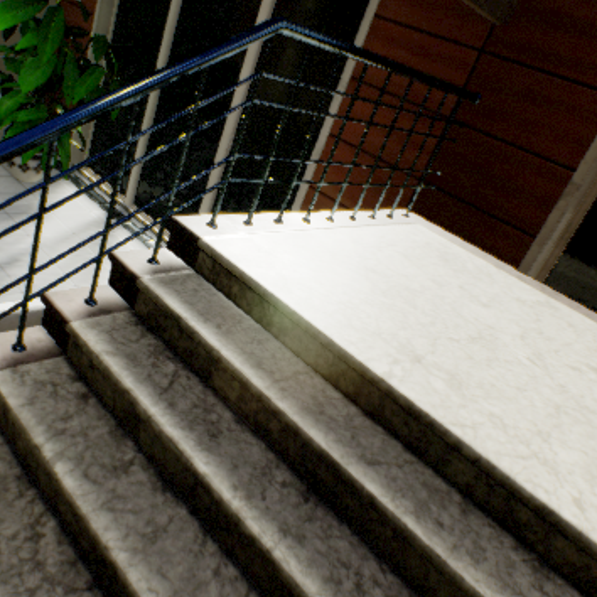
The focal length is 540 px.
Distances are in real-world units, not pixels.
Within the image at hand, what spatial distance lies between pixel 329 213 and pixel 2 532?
2.53 m

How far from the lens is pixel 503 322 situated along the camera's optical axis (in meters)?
2.90

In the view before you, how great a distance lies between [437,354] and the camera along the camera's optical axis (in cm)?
229

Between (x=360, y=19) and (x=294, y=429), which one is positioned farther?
(x=360, y=19)

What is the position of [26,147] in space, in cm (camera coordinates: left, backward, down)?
(89, -170, -49)

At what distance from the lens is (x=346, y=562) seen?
5.44 feet

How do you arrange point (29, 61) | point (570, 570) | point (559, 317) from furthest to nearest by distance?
point (29, 61), point (559, 317), point (570, 570)

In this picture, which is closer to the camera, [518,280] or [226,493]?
[226,493]

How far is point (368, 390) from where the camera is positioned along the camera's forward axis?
203cm

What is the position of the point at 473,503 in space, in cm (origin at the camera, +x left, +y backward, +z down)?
(-57, -183, 67)

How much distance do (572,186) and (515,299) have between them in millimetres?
958

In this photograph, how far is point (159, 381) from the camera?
204 cm

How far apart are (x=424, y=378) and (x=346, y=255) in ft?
3.46

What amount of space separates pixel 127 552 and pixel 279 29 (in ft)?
6.62

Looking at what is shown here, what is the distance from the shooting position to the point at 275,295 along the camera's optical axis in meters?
2.22

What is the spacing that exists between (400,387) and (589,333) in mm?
1891

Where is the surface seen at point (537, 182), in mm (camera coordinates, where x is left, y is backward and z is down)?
(-1647, -3800, -809)

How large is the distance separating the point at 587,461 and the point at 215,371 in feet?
4.53

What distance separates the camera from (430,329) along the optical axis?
2.49 m

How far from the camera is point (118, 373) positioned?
2.00 meters

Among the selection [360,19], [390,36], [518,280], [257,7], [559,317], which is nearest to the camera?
[559,317]

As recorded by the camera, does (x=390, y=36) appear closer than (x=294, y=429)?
No

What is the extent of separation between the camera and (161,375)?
6.82 feet
